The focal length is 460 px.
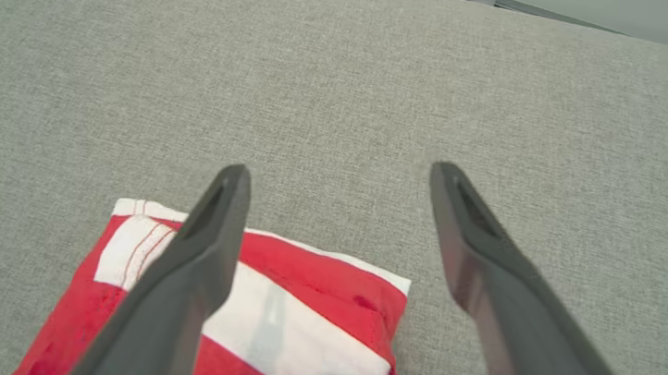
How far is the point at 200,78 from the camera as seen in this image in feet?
0.96

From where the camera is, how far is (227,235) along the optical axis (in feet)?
0.29

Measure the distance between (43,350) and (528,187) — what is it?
0.843ft

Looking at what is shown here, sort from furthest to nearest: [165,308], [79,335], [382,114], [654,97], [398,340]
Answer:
[654,97] → [382,114] → [398,340] → [79,335] → [165,308]

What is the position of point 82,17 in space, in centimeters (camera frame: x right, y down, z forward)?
(-18.0, -12.2, 30.8)

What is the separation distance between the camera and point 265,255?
0.21 metres

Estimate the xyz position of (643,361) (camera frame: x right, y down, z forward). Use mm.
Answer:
(158, 89, 241)

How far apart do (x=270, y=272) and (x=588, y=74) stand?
260 millimetres

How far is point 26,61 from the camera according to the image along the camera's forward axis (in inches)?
11.45

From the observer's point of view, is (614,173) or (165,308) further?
(614,173)

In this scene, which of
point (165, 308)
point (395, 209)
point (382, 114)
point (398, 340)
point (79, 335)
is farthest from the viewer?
point (382, 114)

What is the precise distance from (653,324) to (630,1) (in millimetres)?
607

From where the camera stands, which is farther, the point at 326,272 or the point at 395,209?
the point at 395,209

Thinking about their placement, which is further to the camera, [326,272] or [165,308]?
[326,272]

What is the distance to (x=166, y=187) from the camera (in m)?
0.26

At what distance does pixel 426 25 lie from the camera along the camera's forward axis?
0.33 metres

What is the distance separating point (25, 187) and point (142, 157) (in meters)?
0.07

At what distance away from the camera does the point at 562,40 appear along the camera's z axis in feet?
1.08

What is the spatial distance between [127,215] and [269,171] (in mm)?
82

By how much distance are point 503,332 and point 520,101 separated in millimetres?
258

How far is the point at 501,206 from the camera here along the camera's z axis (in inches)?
10.49

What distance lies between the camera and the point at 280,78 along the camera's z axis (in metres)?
0.29

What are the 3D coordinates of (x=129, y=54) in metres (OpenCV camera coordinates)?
(-0.138, -0.090, 0.296)
